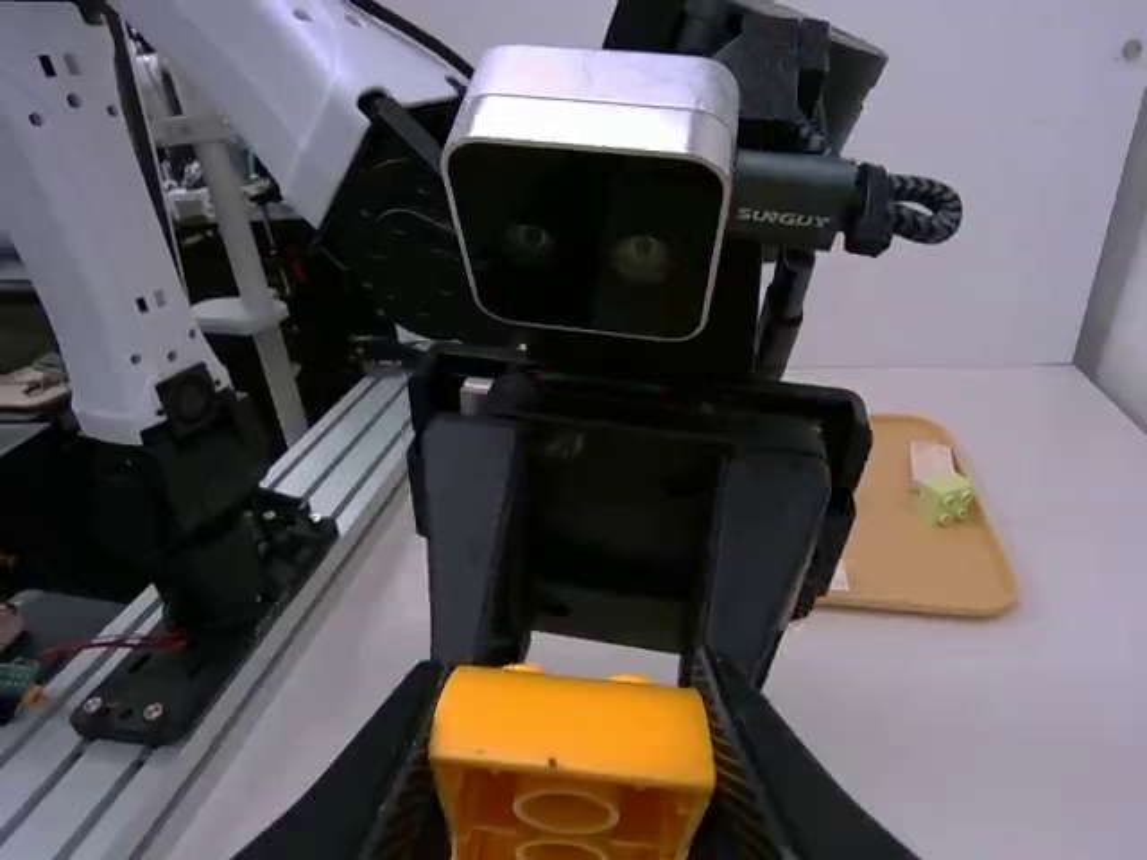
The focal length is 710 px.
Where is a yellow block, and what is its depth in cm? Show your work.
Location: (556, 769)
Opposite edges: (432, 763), (712, 763)
Apparent size = 712 - 432 = 280 px
Physical size ≈ 3.0 cm
Distance = focal length × physical size / apparent size = 710 × 3.0 / 280 = 7.6 cm
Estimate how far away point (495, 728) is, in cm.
7.5
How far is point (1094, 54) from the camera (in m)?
0.620
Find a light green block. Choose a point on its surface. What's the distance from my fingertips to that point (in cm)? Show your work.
Where the fingertips would meet: at (580, 696), depth ≈ 9.5 cm
Light green block: at (945, 497), depth ≈ 53.0 cm
Ahead = object depth - fingertip depth = 53.0 - 9.5 = 43.5 cm
Right of the fingertips ≈ 28.0 cm
Down from the fingertips ≈ 1.0 cm
Distance = √(ahead² + right² + down²) = √(43.5² + 28.0² + 1.0²) = 51.7 cm
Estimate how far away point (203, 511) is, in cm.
38.7
